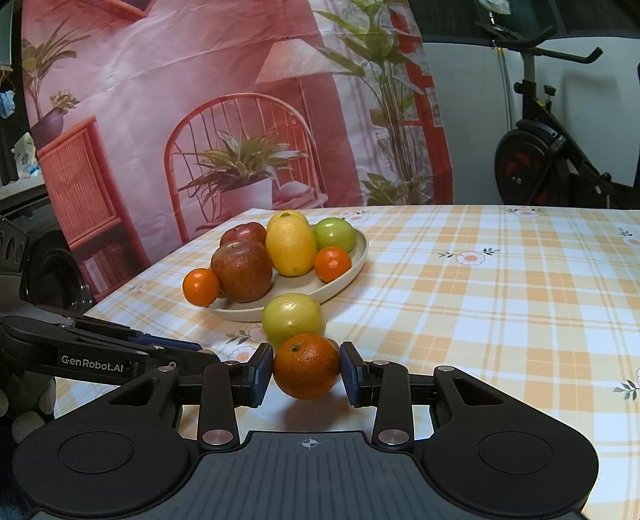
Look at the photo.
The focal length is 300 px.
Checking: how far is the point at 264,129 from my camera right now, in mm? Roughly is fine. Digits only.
711
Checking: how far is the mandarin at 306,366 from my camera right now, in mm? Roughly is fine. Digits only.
132
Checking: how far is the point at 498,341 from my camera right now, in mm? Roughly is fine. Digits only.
170
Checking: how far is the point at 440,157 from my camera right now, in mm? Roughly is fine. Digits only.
903
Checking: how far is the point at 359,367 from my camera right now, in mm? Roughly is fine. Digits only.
109
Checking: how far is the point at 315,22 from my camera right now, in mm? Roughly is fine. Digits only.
620
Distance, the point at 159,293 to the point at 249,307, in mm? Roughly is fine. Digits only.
200
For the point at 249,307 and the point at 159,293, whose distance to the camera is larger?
point at 159,293
